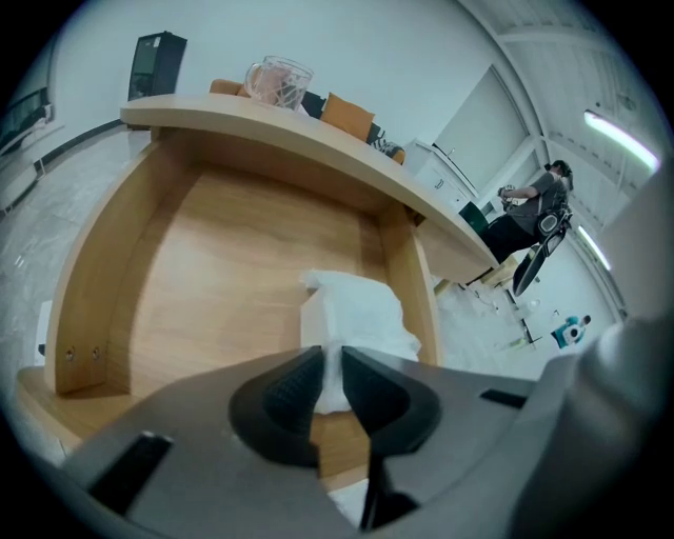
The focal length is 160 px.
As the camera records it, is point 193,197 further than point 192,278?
Yes

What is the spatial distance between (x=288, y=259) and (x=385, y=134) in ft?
7.048

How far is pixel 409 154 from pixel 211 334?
229.9cm

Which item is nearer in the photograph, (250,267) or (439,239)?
(250,267)

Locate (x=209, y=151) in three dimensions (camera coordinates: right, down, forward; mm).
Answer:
(-177, -167, 158)

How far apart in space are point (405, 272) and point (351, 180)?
156mm

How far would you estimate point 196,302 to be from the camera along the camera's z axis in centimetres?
11.7

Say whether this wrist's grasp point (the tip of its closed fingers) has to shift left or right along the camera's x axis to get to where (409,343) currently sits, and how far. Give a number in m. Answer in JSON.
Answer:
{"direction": "right", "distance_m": 0.058}

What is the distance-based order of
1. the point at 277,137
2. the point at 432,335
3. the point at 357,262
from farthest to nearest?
1. the point at 357,262
2. the point at 432,335
3. the point at 277,137

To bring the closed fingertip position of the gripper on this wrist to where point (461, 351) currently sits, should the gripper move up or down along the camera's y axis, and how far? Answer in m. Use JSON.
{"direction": "down", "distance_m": 0.456}

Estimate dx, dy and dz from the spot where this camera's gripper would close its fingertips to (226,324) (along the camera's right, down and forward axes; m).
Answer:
(-0.105, -0.004, 0.013)

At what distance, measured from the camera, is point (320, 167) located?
0.204 meters

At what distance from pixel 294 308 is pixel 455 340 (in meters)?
1.089

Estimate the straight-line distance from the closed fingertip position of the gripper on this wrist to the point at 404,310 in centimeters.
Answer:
11.4

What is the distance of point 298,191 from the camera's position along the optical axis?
0.743 feet

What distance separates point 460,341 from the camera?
0.822m

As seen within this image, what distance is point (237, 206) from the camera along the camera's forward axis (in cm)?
17.3

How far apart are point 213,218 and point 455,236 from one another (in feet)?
1.090

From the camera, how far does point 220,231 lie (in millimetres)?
152

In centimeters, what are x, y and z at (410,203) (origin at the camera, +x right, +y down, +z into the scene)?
(8.4, -7.4, 16.2)

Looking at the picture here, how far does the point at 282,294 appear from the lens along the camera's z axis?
0.519 ft

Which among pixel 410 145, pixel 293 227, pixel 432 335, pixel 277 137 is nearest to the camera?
pixel 277 137

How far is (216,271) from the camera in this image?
0.447 feet

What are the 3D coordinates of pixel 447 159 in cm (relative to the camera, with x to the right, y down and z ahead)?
(119.2, -117.5, 129.0)

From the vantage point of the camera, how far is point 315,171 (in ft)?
0.685

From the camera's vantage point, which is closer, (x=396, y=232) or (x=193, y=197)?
(x=193, y=197)

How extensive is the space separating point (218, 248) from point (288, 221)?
90mm
